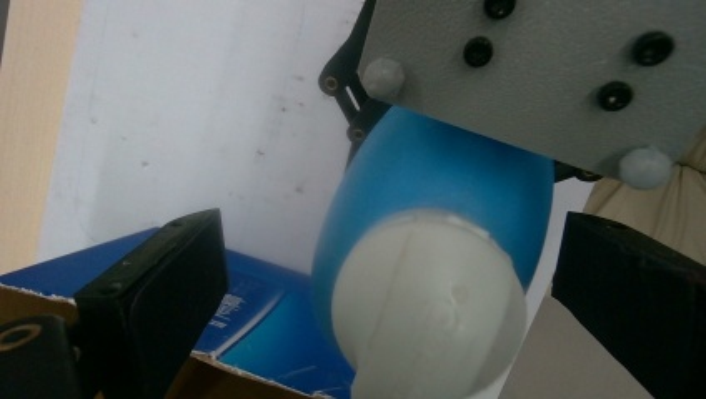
> camera to the spot at pixel (94, 47) longer than camera to the spot at pixel (208, 235)?
A: Yes
B: No
A: Yes
> how far away is the spot at pixel (208, 235) from the spot at pixel (22, 137)
A: 9.6 inches
B: 27.3 inches
C: 16.2 inches
D: 5.7 inches
C: 16.2 inches
> Is it the case that the spot at pixel (22, 137) lies farther from the camera than the spot at pixel (410, 193)?
A: No
B: Yes
B: Yes
